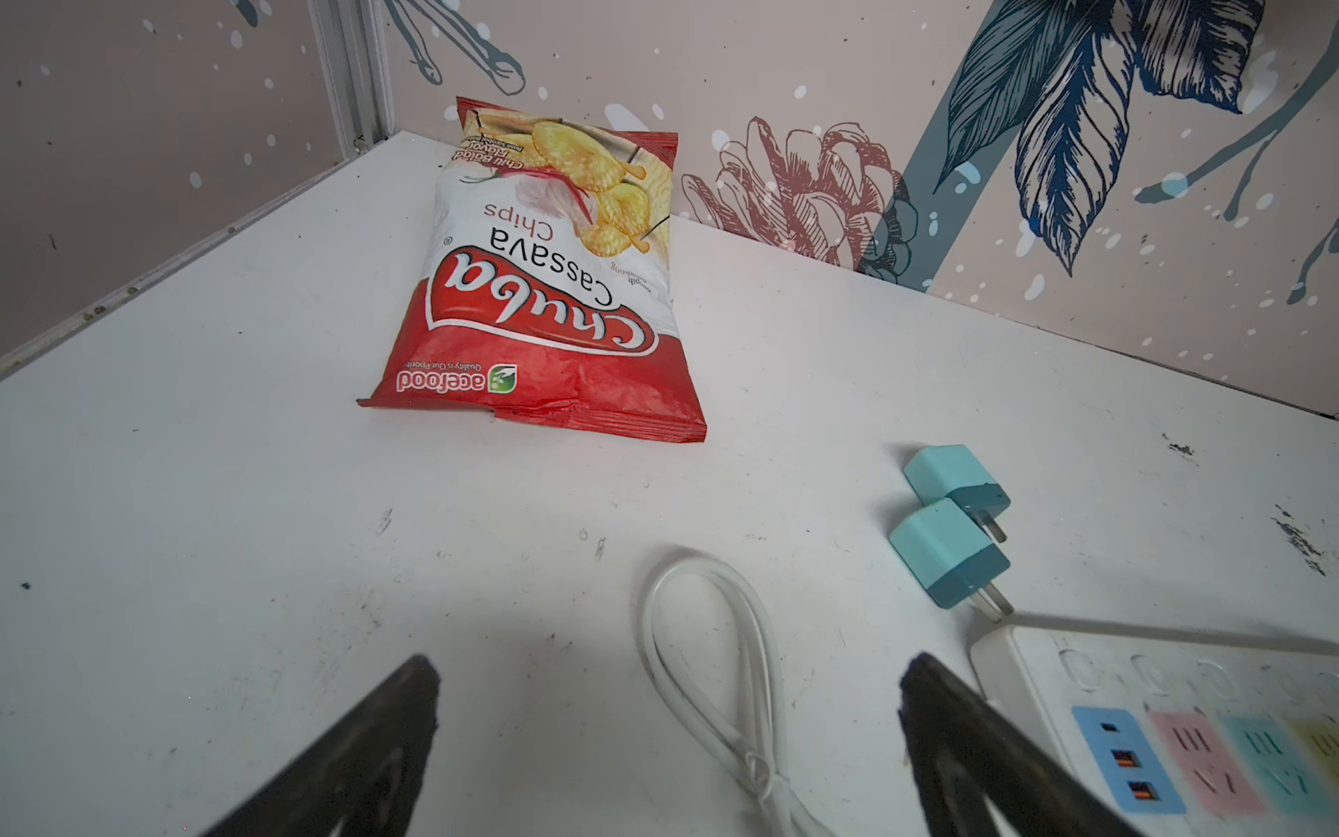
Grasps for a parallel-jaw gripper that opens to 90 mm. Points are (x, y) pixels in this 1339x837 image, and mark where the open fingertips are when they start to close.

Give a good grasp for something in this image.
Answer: [[865, 513], [1015, 606]]

